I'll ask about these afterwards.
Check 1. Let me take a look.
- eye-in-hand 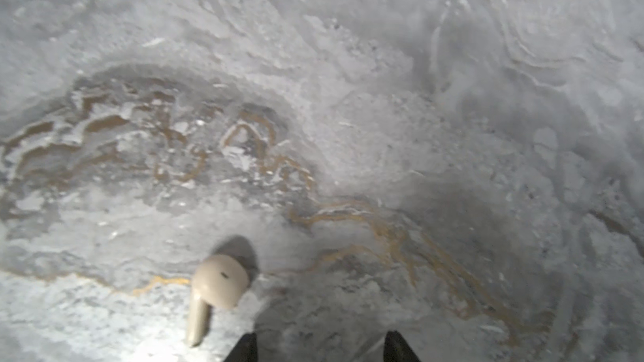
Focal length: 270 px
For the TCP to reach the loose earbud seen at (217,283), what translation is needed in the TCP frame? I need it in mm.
left 36 / up 19 / forward 11
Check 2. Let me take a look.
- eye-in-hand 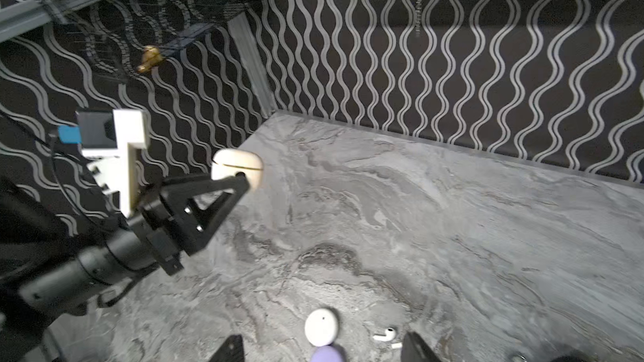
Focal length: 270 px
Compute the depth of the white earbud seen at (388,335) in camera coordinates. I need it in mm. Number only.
369
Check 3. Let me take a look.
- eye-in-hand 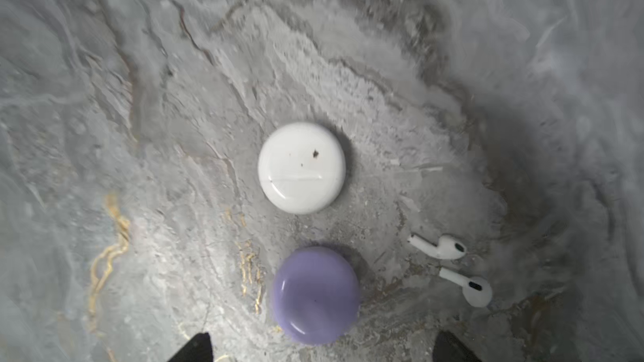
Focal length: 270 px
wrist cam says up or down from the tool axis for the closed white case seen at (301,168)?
up
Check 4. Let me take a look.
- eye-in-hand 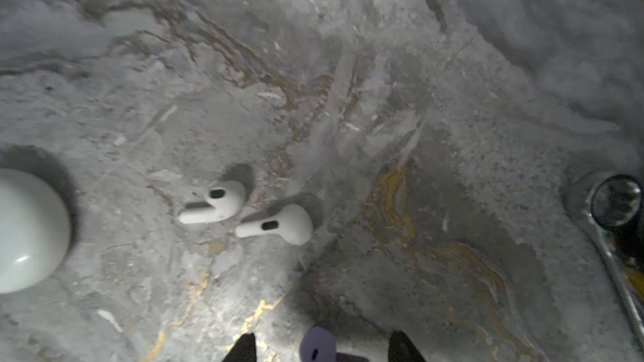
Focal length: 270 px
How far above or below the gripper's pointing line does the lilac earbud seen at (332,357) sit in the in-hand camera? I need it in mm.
down 17
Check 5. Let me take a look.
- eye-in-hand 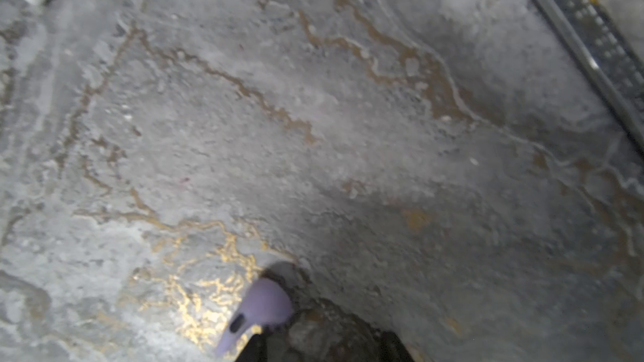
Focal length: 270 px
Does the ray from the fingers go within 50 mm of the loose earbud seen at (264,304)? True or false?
true
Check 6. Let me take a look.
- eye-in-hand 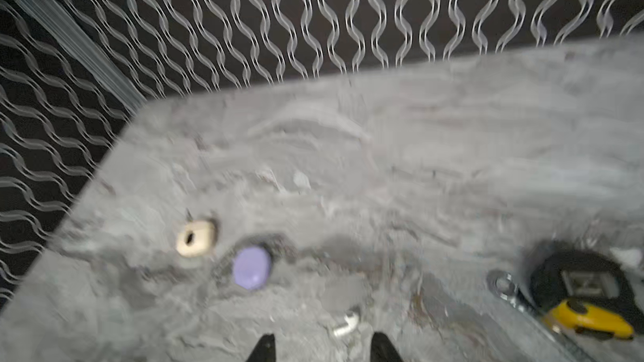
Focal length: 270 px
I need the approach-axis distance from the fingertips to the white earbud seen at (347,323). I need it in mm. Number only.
133
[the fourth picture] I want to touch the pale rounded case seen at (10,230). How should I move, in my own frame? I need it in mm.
left 124 / up 29 / forward 29
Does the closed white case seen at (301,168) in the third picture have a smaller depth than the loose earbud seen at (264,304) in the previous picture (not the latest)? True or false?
false
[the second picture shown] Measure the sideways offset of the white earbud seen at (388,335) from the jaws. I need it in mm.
right 95
